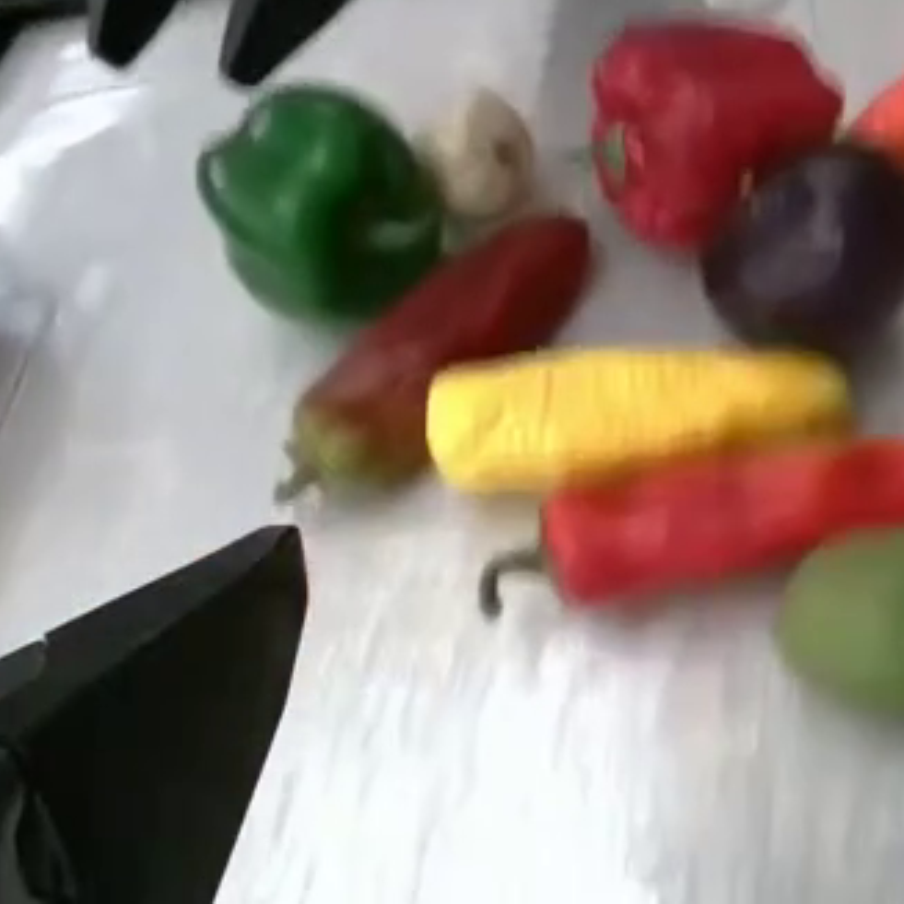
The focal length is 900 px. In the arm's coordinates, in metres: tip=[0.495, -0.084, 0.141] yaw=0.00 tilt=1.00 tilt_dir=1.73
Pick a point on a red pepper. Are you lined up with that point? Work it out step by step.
Red pepper: pixel (758, 518)
Spot straight below the gripper: (722, 814)
Error right in the picture ~ 0.018 m
Error up in the picture ~ 0.060 m
Picture right, in the arm's axes = (cos(yaw), sin(yaw)) = (cos(0.00), sin(0.00)) = (1.000, 0.000)
Picture up, in the arm's axes = (-sin(yaw), cos(yaw)) = (0.000, 1.000)
Move = error right * picture right + error up * picture up = 0.018 * (1.000, 0.000) + 0.060 * (0.000, 1.000) = (0.018, 0.060) m
Goal = tip + move = (0.495, -0.084) + (0.018, 0.060) = (0.513, -0.024) m
Distance to move = sqrt(0.018**2 + 0.060**2) = 0.063 m
Lined up (within 0.02 m)? 0.063 >= 0.02, so no
